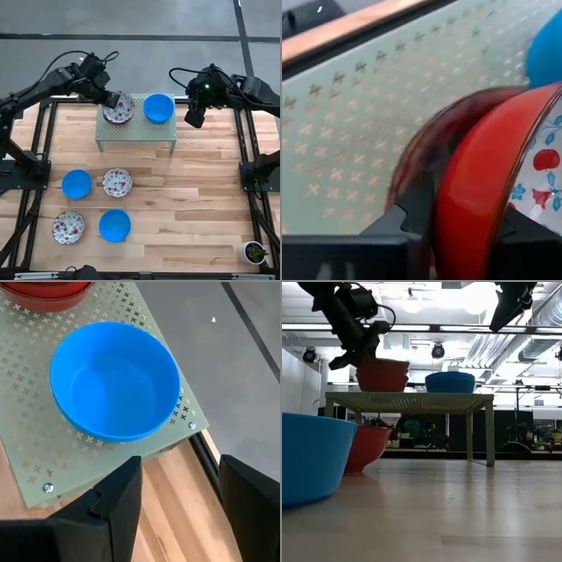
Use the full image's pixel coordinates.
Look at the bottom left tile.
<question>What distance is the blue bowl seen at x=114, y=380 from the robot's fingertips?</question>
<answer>~186 millimetres</answer>
